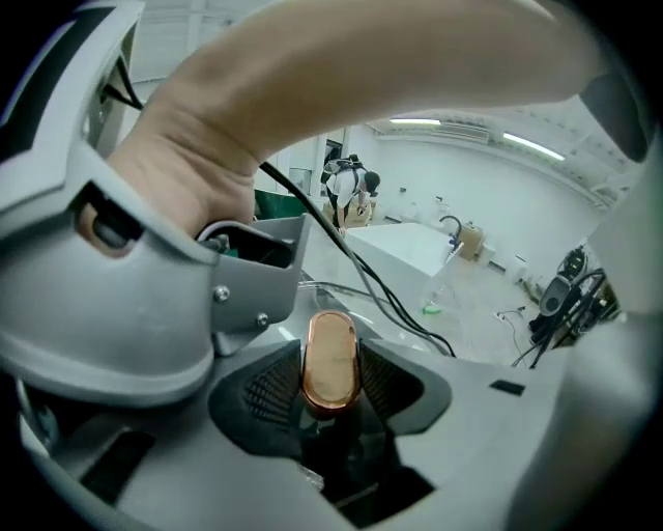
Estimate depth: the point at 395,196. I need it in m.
around 4.390 metres
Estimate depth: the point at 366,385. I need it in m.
around 0.064 metres
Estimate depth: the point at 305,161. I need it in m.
around 3.294 metres
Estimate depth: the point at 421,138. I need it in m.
around 3.022 metres
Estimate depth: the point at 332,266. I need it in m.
around 1.833 metres
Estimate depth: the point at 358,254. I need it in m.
around 1.146 metres
